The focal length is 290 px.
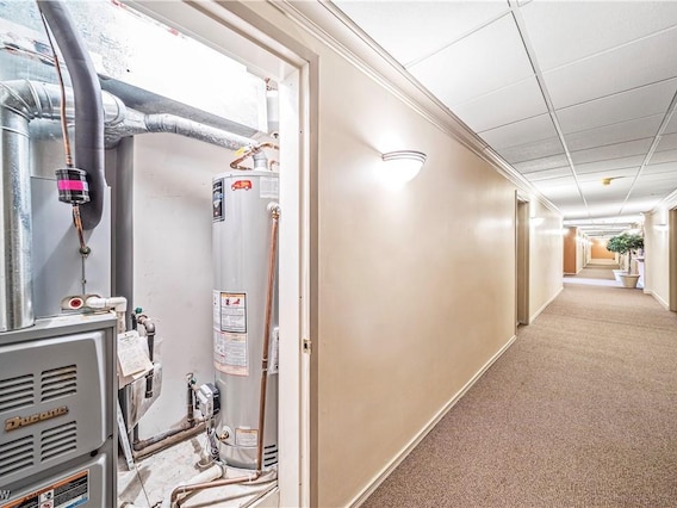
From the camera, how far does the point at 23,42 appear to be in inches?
48.7

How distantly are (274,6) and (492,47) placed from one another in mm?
1072

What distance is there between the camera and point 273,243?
5.18 feet

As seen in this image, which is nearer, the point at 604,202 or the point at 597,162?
the point at 597,162

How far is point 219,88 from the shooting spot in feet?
6.43

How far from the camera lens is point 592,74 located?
5.65ft

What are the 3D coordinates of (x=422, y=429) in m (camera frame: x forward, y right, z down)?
(2.05, 0.58, 1.22)

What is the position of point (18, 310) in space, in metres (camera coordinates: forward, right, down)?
(0.85, -0.98, 0.17)

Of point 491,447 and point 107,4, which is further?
point 491,447

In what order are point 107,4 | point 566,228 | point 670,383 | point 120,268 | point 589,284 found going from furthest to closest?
point 566,228
point 589,284
point 670,383
point 120,268
point 107,4

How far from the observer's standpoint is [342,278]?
1.40m

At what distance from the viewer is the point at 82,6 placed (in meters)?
1.36

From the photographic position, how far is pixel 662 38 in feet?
4.74

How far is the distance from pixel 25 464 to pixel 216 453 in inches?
43.6

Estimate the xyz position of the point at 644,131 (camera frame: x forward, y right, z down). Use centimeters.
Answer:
(256, 255, -102)

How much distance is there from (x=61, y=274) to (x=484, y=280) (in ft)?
10.9

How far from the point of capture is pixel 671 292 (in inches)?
238

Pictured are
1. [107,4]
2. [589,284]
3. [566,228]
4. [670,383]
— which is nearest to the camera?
[107,4]

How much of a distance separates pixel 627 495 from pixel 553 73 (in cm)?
234

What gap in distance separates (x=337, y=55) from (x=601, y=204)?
7.70m

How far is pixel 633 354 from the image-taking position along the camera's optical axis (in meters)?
3.73

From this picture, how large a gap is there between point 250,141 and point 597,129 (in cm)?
281

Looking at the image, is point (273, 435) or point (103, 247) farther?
point (273, 435)
